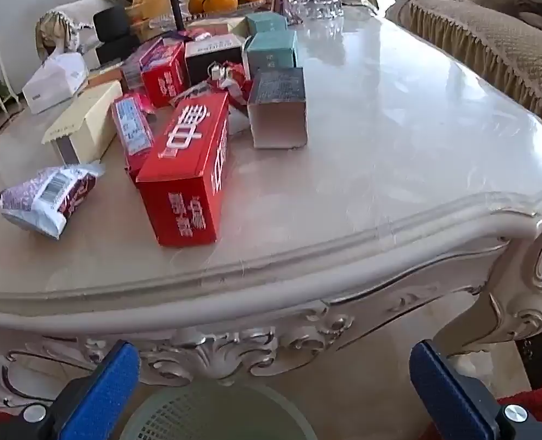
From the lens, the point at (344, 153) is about 227 millimeters away.
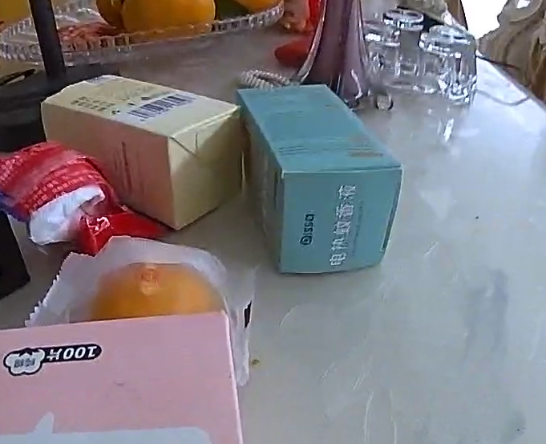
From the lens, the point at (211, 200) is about 223 millimeters away.
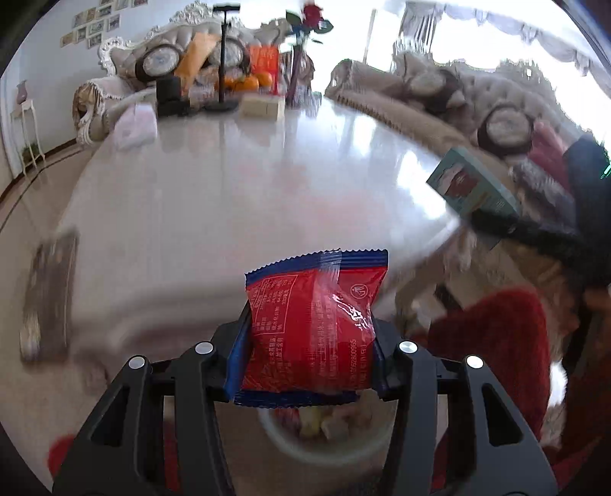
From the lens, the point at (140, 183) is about 248 millimeters away.
